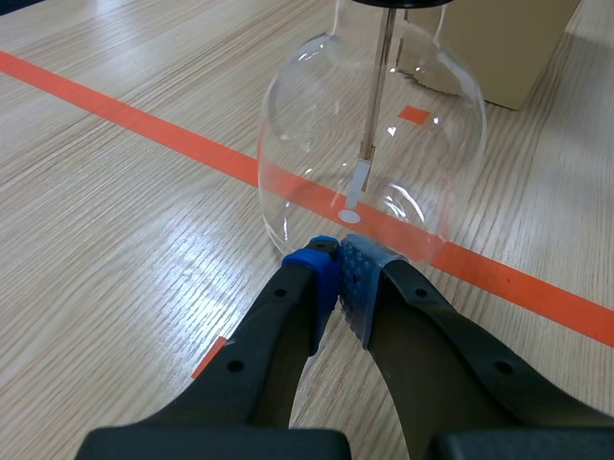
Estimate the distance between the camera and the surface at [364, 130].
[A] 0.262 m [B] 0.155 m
[B] 0.155 m
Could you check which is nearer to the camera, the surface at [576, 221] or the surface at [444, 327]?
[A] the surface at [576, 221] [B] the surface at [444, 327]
[B] the surface at [444, 327]
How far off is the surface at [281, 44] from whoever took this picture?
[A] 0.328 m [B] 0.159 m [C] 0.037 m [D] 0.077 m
[A] 0.328 m
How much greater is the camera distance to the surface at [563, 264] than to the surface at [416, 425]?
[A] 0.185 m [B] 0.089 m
[B] 0.089 m
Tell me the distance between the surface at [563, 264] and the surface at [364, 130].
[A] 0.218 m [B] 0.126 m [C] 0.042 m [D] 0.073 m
[B] 0.126 m
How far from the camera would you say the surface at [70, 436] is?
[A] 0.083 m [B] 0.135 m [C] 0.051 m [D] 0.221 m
[B] 0.135 m
